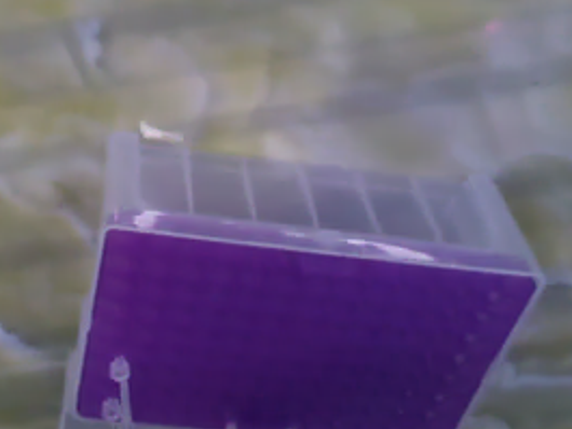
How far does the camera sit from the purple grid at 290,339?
approximately 286 millimeters
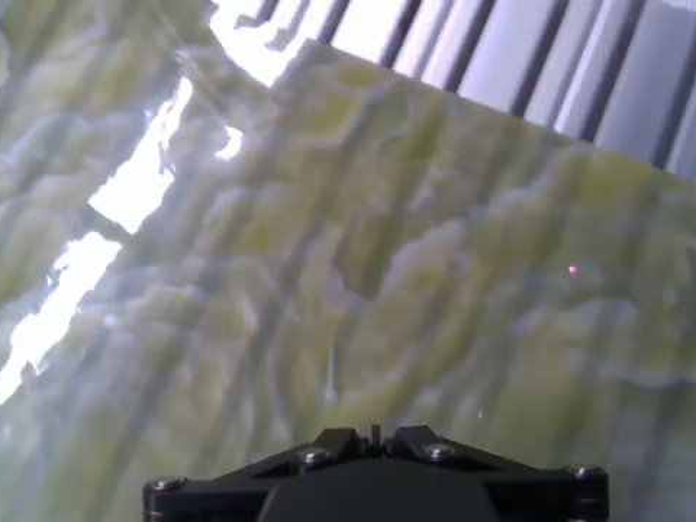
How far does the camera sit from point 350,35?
approximately 382 millimeters
